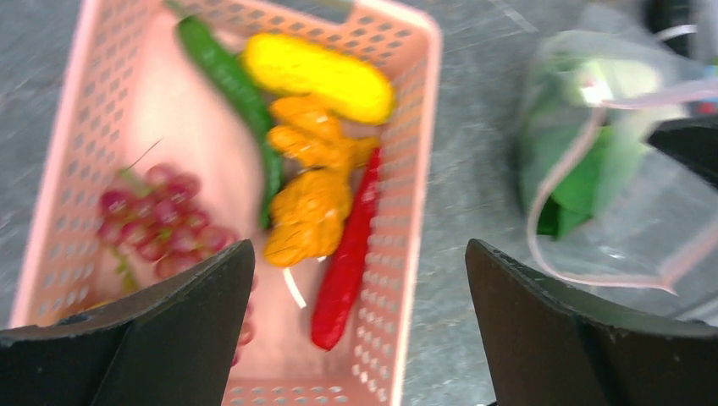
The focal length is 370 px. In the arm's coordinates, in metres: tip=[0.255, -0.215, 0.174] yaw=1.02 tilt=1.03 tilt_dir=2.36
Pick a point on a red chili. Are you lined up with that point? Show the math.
Red chili: at (347, 262)
Going straight down, the gripper lands at: (299, 247)
Gap right in the image ≈ 0.038 m
Gap up in the image ≈ -0.013 m
Image right, in the arm's axes = (cos(yaw), sin(yaw)) = (cos(1.02), sin(1.02)) = (0.523, 0.852)
Image up, in the arm's axes = (-sin(yaw), cos(yaw)) = (-0.852, 0.523)
Move = gap right × image right + gap up × image up = 0.038 × (0.523, 0.852) + (-0.013) × (-0.852, 0.523) = (0.031, 0.026) m
Goal = tip + move = (0.255, -0.215) + (0.031, 0.026) = (0.286, -0.189) m
Distance to move = √(0.031² + 0.026²) = 0.040 m
Lined up (within 0.02 m)? 0.040 ≥ 0.02, so no
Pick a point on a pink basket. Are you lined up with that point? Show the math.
Pink basket: at (415, 220)
Going straight down, the gripper lands at: (299, 247)
Gap right in the image ≈ 0.067 m
Gap up in the image ≈ 0.017 m
Image right, in the arm's axes = (cos(yaw), sin(yaw)) = (cos(1.02), sin(1.02)) = (0.523, 0.852)
Image up, in the arm's axes = (-sin(yaw), cos(yaw)) = (-0.852, 0.523)
Move = gap right × image right + gap up × image up = 0.067 × (0.523, 0.852) + 0.017 × (-0.852, 0.523) = (0.021, 0.066) m
Goal = tip + move = (0.255, -0.215) + (0.021, 0.066) = (0.276, -0.149) m
Distance to move = √(0.021² + 0.066²) = 0.069 m
Lined up (within 0.02 m)? 0.069 ≥ 0.02, so no
